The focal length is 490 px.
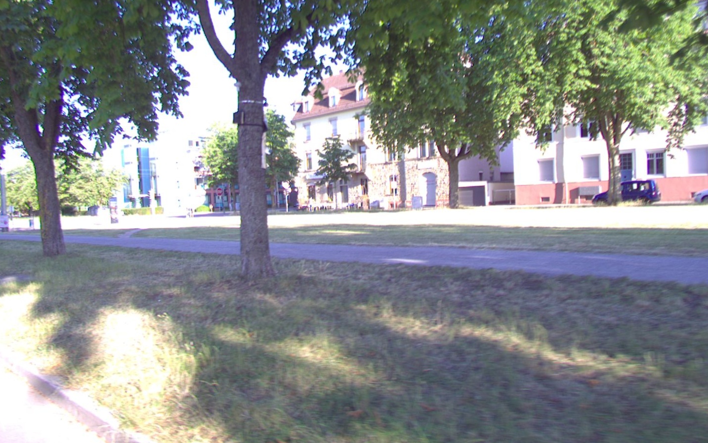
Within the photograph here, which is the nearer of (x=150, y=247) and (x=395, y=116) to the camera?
(x=150, y=247)

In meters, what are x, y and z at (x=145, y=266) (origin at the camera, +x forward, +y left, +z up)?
(11.30, 4.76, -0.99)

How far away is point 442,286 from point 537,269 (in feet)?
5.36

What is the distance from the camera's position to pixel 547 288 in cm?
603

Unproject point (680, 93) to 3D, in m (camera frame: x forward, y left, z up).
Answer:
(22.34, -14.90, 5.67)

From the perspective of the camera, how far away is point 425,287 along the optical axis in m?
6.61

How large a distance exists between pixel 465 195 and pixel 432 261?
4046 cm

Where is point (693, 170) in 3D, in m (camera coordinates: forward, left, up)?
(35.23, -24.45, 3.56)

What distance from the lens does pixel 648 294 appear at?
5.40 meters

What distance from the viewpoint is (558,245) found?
10622 mm

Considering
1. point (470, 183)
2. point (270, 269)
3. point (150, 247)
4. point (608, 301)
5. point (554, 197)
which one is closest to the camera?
point (608, 301)

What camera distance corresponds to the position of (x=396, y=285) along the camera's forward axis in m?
6.70

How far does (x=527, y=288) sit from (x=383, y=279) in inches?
81.1

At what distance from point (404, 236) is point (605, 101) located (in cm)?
1380

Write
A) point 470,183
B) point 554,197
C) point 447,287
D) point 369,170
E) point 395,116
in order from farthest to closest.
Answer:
point 369,170
point 470,183
point 554,197
point 395,116
point 447,287

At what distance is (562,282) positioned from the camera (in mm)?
6193

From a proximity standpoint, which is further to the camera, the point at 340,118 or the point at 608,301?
the point at 340,118

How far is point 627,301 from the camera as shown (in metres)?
5.20

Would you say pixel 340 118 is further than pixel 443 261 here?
Yes

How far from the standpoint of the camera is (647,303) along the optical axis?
508 cm

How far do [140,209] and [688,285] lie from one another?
275 ft

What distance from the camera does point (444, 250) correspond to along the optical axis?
33.8 feet

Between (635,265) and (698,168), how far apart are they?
35.0 meters
